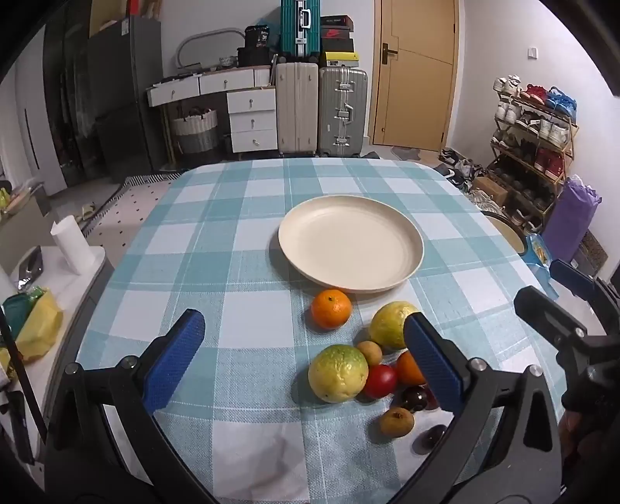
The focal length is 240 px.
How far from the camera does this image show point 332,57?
1571 mm

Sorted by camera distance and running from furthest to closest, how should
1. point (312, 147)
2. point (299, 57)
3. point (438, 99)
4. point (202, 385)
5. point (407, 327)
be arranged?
point (438, 99), point (312, 147), point (299, 57), point (202, 385), point (407, 327)

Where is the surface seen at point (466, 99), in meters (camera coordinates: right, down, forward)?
(2.168, -1.928, 2.202)

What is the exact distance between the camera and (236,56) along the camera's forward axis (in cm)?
165.1

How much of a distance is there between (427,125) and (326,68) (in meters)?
1.789

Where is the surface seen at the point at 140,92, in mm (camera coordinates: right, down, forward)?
(-1457, -1333, 1411)

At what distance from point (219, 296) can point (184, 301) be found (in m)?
0.056

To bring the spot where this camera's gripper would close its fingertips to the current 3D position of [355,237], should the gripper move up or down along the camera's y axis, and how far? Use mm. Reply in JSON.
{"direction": "up", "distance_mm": 44}

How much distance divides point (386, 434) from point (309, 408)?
8.5 cm

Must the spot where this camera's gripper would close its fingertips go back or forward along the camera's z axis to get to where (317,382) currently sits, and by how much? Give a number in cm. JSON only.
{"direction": "forward", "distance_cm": 6.1}

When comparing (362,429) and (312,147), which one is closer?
(362,429)

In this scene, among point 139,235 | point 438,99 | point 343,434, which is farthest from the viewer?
point 438,99

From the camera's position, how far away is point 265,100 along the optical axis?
1.724m

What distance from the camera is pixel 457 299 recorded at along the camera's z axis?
1.004 ft

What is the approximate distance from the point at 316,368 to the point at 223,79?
2097 mm

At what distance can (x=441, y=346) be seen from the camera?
0.077 m

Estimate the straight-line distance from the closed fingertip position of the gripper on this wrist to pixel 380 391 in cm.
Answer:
15.2

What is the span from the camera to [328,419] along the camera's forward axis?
0.192m

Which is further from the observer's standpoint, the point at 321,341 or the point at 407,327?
the point at 321,341

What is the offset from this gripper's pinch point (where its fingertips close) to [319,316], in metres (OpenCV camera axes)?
(0.017, 0.050, 0.134)

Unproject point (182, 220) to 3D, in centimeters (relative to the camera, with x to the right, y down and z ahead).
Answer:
(-26.4, -5.0, 46.4)

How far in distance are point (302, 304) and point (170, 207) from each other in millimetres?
408

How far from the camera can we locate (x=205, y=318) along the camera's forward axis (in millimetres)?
286

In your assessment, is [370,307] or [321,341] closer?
[321,341]

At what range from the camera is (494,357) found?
0.221 meters

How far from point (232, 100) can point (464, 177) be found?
2.355m

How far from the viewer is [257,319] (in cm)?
28.9
